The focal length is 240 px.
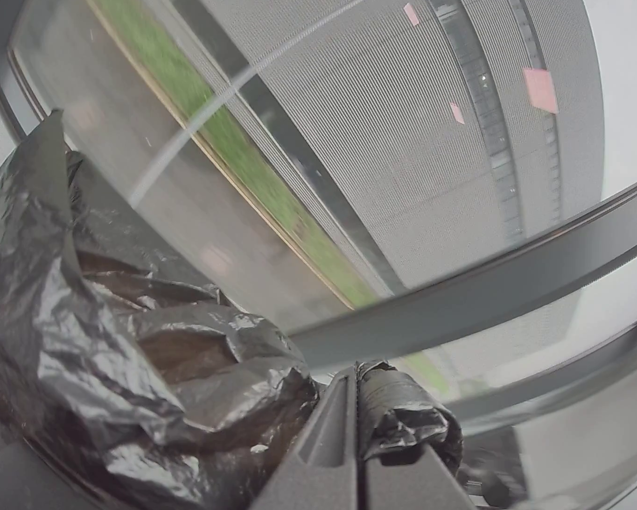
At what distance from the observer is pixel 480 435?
133.6cm

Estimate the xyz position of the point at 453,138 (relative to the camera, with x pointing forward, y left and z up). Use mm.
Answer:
(399, -261, 230)

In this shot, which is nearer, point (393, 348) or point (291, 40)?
point (291, 40)

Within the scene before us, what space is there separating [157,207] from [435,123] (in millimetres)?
699

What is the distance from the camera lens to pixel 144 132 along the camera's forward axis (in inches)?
17.70

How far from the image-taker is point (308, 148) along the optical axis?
453mm

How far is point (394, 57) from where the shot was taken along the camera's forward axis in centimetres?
32.9

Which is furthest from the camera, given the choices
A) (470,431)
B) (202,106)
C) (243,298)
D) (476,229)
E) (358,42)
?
(470,431)

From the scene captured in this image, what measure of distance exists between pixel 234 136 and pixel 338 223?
0.959 feet

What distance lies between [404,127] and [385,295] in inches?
18.75

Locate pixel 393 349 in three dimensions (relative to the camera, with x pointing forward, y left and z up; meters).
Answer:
(0.604, -0.194, -0.255)

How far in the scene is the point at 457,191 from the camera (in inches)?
18.34

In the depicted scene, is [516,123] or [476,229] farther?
[476,229]

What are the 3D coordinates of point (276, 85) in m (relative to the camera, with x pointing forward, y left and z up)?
(0.383, 0.084, 0.304)

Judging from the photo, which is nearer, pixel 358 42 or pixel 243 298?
pixel 358 42

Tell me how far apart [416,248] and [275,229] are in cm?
35.7

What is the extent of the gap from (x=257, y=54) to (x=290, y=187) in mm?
270

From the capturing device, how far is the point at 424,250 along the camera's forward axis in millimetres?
582

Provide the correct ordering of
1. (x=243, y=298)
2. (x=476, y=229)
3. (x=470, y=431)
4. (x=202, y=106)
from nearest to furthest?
(x=202, y=106), (x=476, y=229), (x=243, y=298), (x=470, y=431)

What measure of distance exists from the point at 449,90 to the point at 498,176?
0.226 meters

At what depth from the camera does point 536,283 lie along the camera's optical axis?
1.466 feet

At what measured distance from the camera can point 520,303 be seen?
450mm

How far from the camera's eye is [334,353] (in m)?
0.714
